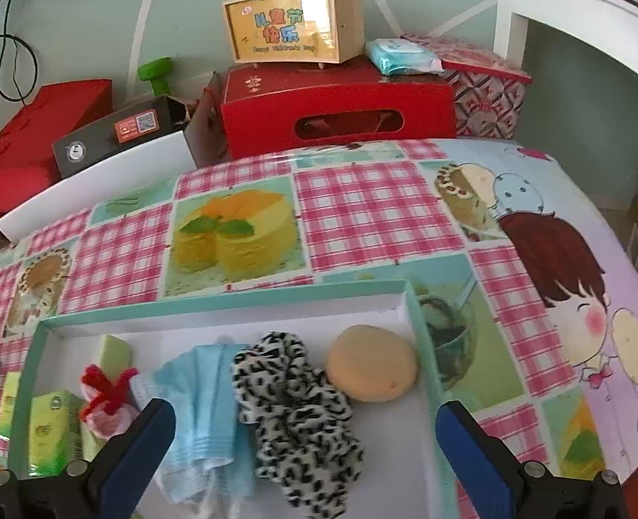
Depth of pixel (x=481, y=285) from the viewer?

204 mm

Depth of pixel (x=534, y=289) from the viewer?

198 mm

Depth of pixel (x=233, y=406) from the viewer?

132 mm

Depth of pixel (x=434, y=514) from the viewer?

111 mm

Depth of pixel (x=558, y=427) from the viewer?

131 mm

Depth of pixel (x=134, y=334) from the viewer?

194 mm

